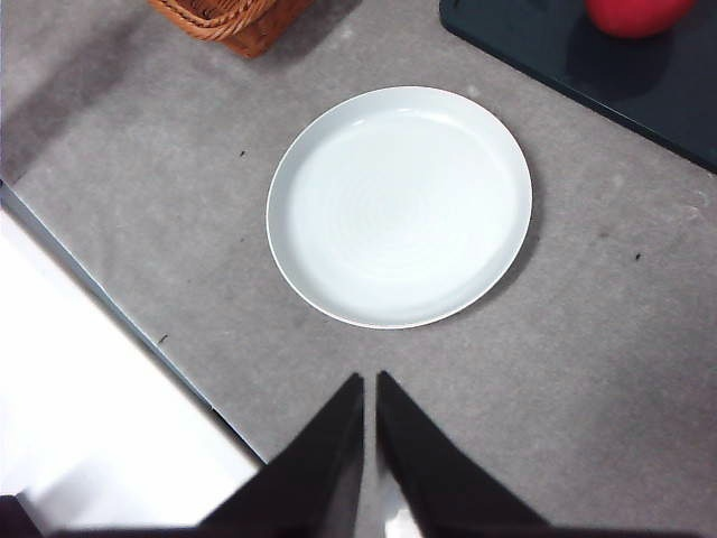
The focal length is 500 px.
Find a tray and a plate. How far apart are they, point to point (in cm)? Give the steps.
Tray: pixel (584, 68), depth ≈ 36.8 cm
Plate: pixel (401, 205), depth ≈ 36.4 cm
Gap across the image ≈ 16.6 cm
Depth gap = 36.8 − 36.4 = 0.4 cm
Total distance = √(gap across the image² + depth gap²) = √(16.6² + 0.4²) = 16.6 cm
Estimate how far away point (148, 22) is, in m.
0.485
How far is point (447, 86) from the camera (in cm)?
39.3
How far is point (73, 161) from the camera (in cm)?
44.6
